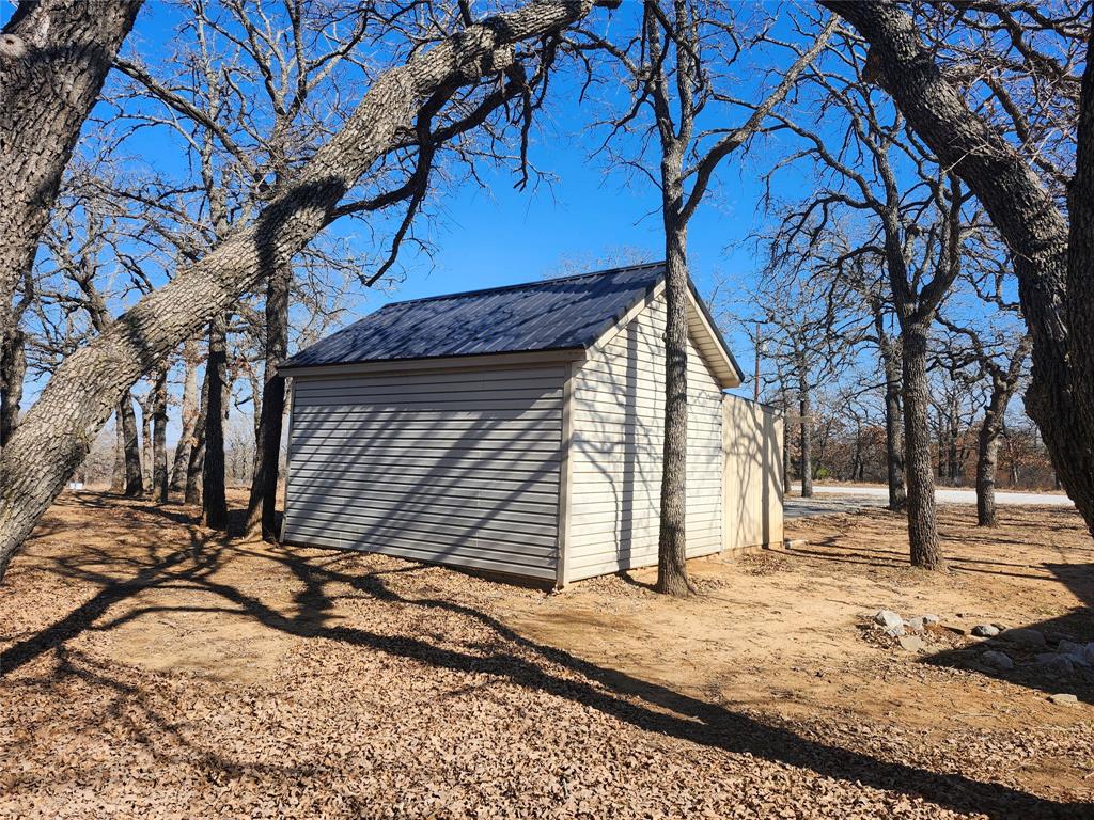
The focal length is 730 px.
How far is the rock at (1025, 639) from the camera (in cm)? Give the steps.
Edge pixels: (999, 635), (1045, 639)
Real size ≈ 38.2 cm
Size in the image = sqrt((1045 - 999)^2 + (639 - 635)^2) = 46 px
Depth = focal length * real size / size in the image = 730 * 38.2 / 46 = 606.2 cm
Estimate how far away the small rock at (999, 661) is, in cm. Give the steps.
Edge pixels: (981, 656), (1013, 664)
Real size ≈ 24.1 cm
Size in the image = sqrt((1013 - 981)^2 + (664 - 656)^2) = 33 px
Depth = focal length * real size / size in the image = 730 * 24.1 / 33 = 533.1 cm
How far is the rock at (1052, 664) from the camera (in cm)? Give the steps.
Edge pixels: (1035, 662), (1075, 667)
Real size ≈ 28.9 cm
Size in the image = sqrt((1075 - 1035)^2 + (667 - 662)^2) = 40 px
Depth = focal length * real size / size in the image = 730 * 28.9 / 40 = 527.4 cm
